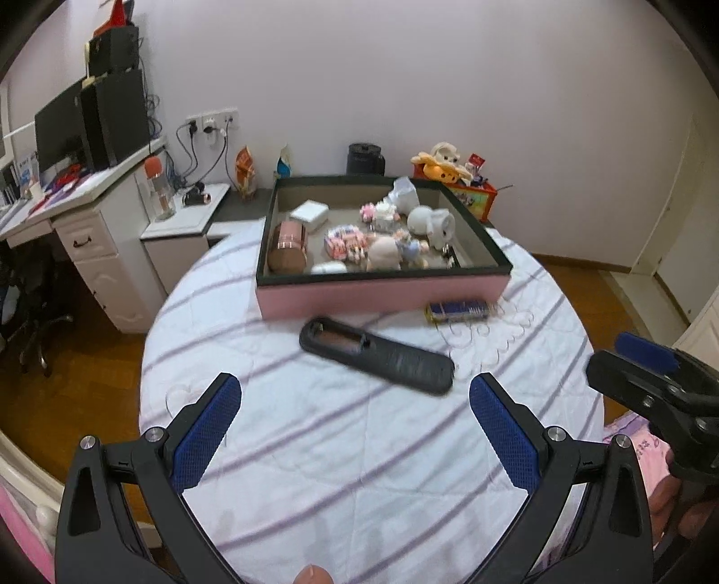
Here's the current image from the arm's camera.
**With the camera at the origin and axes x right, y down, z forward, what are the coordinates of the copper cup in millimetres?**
(-71, -56, 295)

